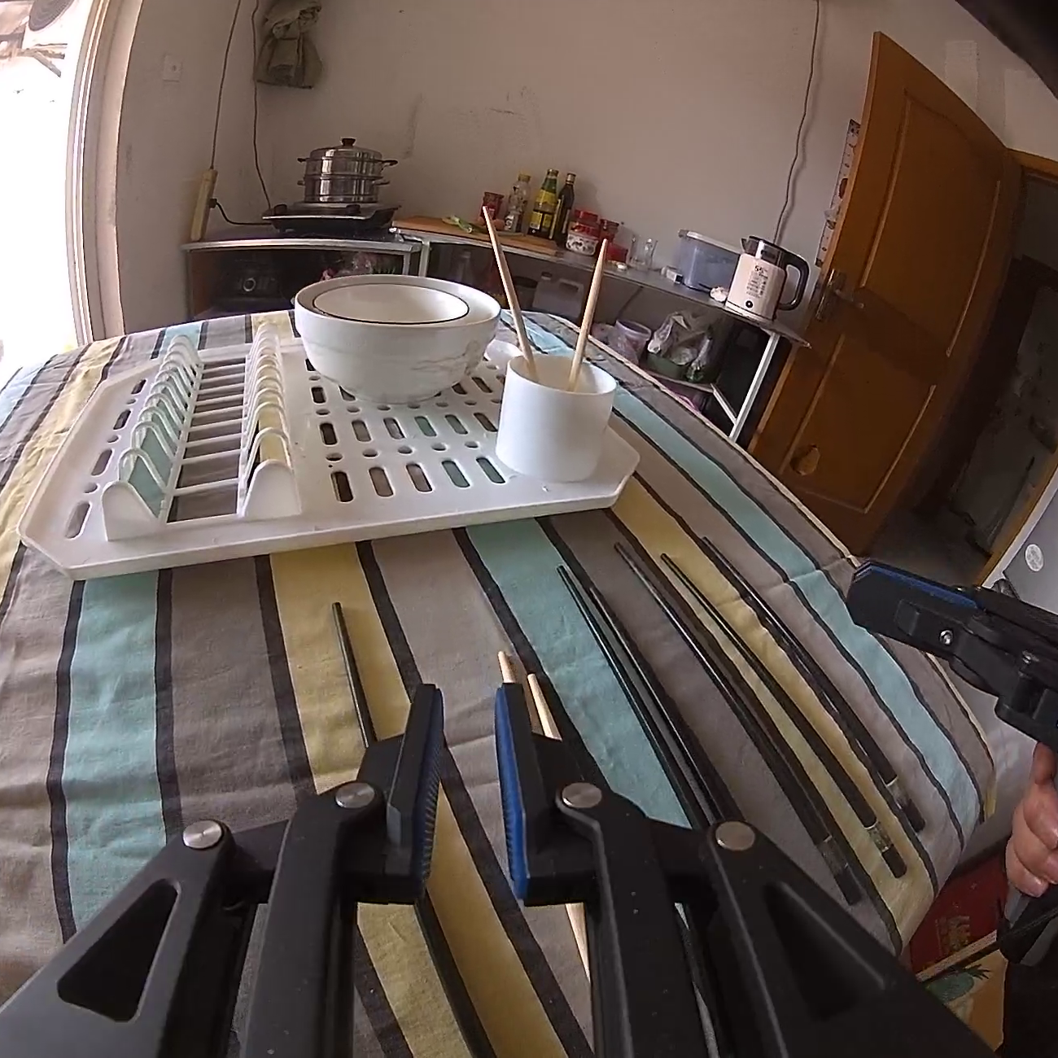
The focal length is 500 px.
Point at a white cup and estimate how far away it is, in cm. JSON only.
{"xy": [557, 427], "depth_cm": 27.7}
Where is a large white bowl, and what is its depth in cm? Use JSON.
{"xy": [399, 338], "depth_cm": 29.0}
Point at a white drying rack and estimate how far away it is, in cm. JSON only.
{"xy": [399, 496], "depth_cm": 27.3}
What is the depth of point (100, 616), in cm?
18.8
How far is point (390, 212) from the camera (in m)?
1.24
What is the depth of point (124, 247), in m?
0.85
